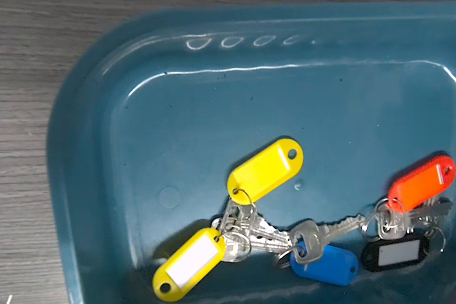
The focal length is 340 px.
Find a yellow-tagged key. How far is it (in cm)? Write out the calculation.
Pixel: (273, 166)
Edges: (229, 195), (300, 147)
Span in the image = √((300 − 229)² + (195 − 147)²) = 86 px
True span ≈ 4.9 cm
Depth = focal length × true span ÷ span in the image = 340 × 4.9 ÷ 86 = 19.4 cm
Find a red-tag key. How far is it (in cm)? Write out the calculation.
Pixel: (430, 179)
Edges: (387, 204), (455, 164)
Span in the image = √((455 − 387)² + (204 − 164)²) = 79 px
True span ≈ 5.0 cm
Depth = focal length × true span ÷ span in the image = 340 × 5.0 ÷ 79 = 21.5 cm
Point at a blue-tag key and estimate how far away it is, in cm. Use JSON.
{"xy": [335, 270], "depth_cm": 21.9}
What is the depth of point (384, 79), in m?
0.199
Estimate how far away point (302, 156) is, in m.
0.201
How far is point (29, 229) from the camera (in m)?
0.188
